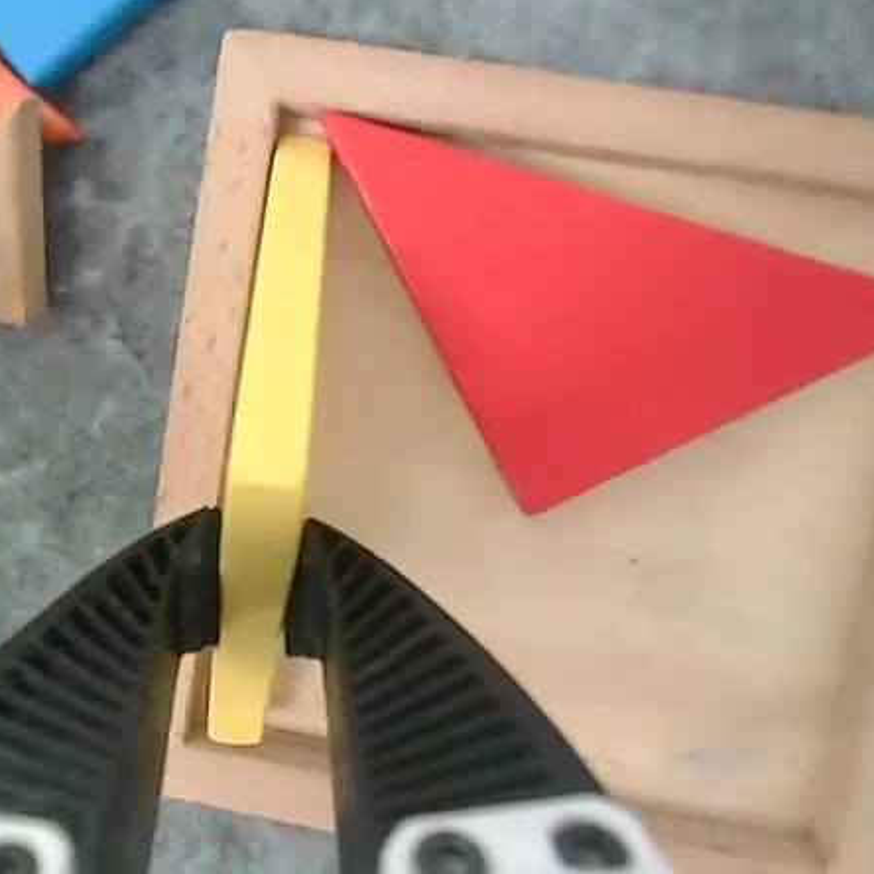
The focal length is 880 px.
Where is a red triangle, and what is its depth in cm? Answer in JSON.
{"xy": [589, 323], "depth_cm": 13.2}
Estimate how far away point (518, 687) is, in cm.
9.4
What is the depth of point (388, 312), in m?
0.140
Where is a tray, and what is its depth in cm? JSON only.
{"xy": [552, 95], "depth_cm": 13.1}
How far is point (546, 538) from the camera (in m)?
0.142
